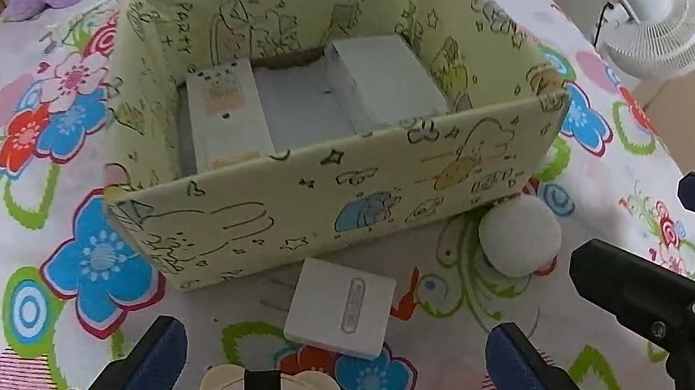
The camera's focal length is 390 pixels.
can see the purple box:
no
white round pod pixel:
x=518, y=236
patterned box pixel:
x=330, y=177
